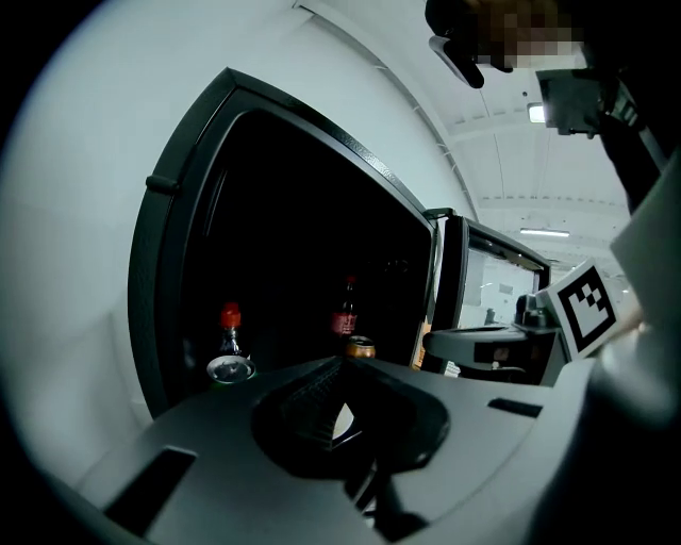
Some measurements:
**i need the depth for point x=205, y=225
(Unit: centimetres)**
10.2 cm

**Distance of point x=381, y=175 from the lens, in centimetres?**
16.6 cm

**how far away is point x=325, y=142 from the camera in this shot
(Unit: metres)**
0.117 m

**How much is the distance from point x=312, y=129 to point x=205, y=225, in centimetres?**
11.8 cm

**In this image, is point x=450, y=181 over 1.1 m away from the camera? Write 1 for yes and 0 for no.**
1

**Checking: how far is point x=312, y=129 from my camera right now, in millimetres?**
107 mm

